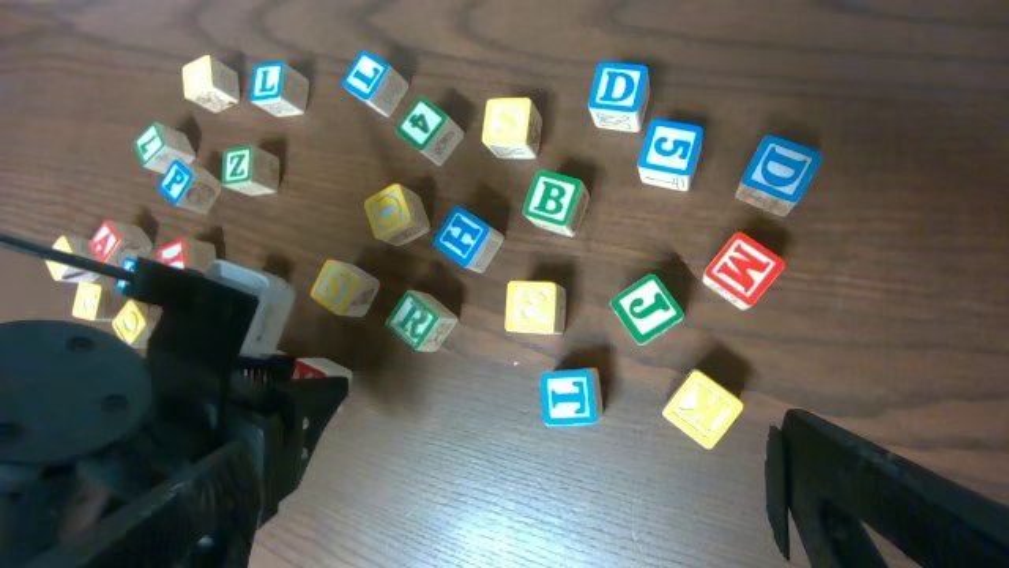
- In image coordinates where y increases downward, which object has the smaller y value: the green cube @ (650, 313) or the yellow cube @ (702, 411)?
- the green cube
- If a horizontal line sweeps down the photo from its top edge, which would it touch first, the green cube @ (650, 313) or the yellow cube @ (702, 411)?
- the green cube
